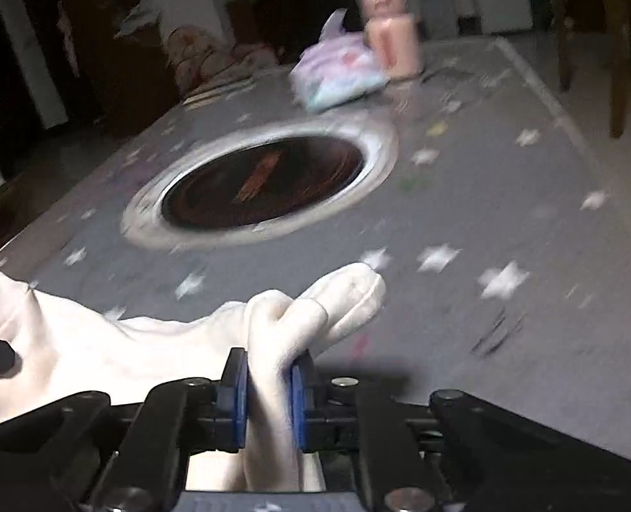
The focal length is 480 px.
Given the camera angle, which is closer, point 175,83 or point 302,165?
point 302,165

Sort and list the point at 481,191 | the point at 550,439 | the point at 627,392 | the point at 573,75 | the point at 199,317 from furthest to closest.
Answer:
the point at 573,75 → the point at 481,191 → the point at 199,317 → the point at 627,392 → the point at 550,439

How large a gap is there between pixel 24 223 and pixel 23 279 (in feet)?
6.801

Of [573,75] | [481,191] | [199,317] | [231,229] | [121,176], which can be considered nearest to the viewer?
[199,317]

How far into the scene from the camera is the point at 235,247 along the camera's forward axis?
1.315ft

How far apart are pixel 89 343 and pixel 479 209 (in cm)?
29.3

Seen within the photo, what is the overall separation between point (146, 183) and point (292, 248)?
1.009 feet

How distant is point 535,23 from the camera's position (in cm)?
377.6

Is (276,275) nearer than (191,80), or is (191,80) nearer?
(276,275)

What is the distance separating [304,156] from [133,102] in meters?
3.634

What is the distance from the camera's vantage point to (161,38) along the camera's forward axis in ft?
12.605

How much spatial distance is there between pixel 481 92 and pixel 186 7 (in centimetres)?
393.4

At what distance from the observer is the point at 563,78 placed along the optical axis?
93.42 inches

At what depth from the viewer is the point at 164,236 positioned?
454mm

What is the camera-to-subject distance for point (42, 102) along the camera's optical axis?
428.5cm

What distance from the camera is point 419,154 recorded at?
471 millimetres

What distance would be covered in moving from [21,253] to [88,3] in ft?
11.677

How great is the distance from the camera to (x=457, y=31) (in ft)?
13.508

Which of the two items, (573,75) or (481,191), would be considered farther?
(573,75)

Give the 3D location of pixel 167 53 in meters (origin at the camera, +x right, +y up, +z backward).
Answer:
(-1.290, 1.804, -3.869)

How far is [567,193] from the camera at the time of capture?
35.3 cm

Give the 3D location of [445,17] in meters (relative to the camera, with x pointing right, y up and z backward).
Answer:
(1.290, 2.256, -4.081)

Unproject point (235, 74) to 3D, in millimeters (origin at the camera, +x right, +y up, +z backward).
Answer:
(-557, 1316, -3268)
